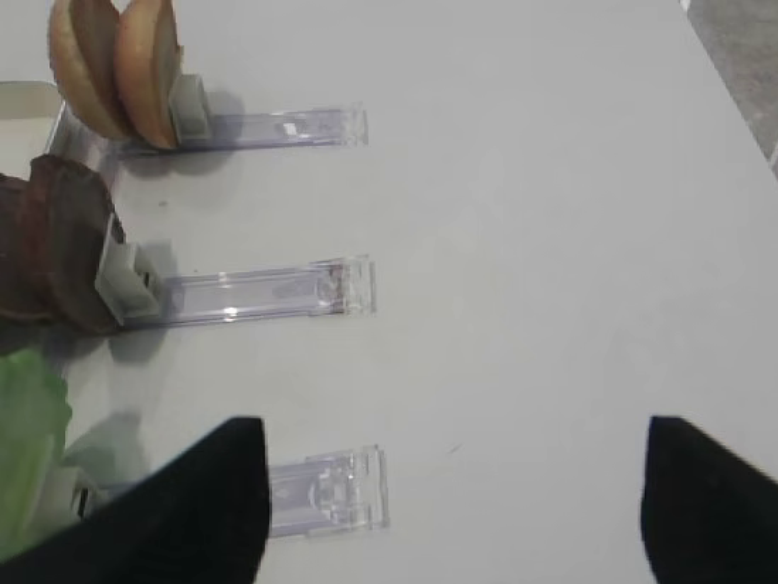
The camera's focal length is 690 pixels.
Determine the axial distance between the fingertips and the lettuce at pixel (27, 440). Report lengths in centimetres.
Approx. 13.6 centimetres.
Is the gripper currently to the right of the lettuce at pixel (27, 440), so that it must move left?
Yes.
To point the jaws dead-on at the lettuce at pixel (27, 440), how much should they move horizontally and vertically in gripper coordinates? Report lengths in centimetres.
17.0 centimetres left, then 7.9 centimetres down.
